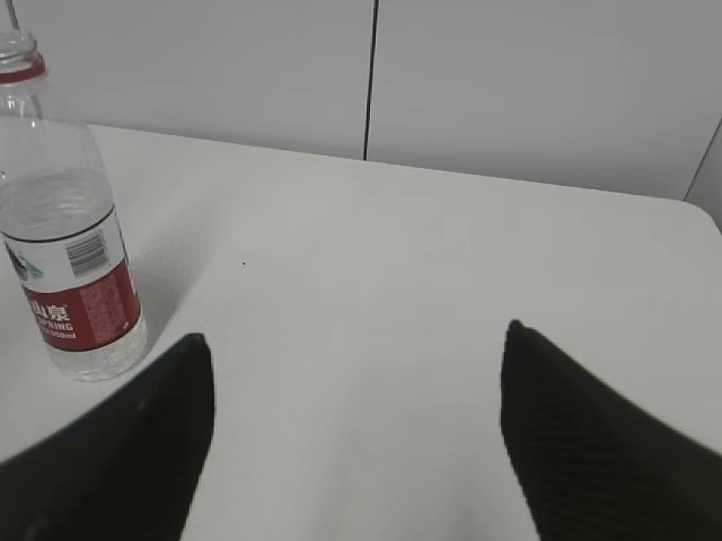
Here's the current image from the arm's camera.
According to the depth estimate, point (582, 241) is 541 mm from the camera.
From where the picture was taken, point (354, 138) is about 653 mm away.
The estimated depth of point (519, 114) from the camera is 615 mm.
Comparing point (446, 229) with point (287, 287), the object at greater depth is point (446, 229).
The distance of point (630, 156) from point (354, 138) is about 314 mm.
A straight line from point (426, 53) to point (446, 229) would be 191 mm long.
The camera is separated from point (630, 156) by 633 mm.
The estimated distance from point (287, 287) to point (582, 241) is 290 mm.
